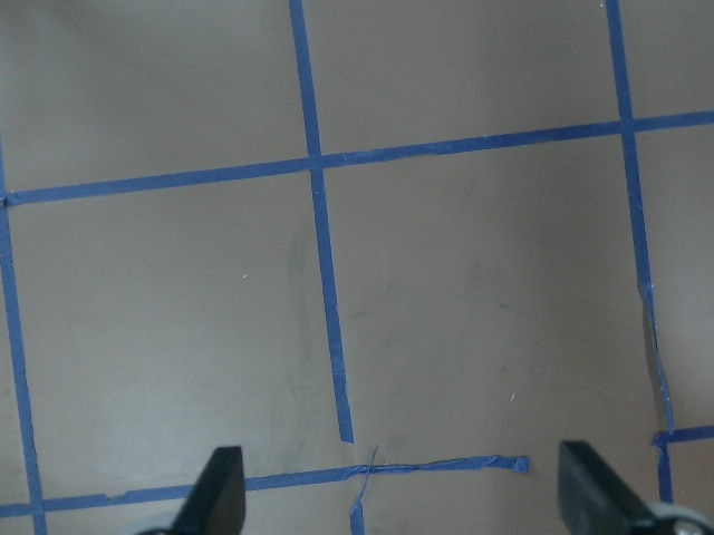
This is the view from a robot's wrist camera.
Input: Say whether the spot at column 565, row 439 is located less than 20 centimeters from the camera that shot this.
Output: Nope.
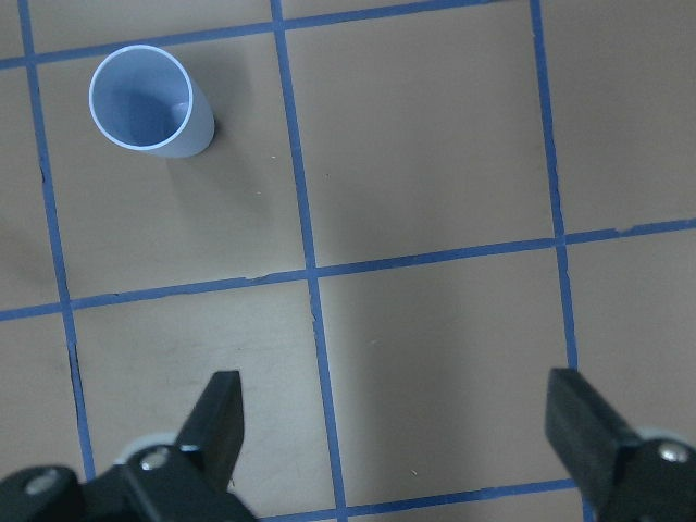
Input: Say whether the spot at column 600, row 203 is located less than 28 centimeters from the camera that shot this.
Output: Nope.
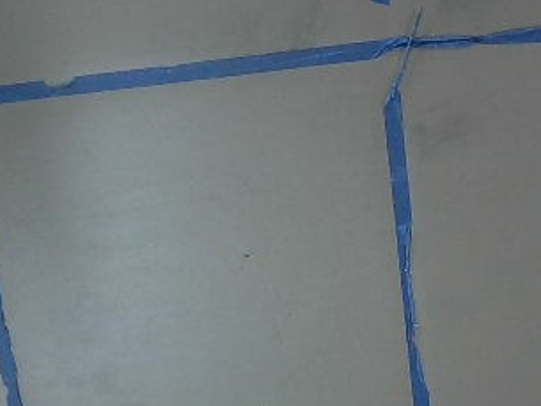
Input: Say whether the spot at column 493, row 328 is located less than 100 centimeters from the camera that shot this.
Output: Yep.
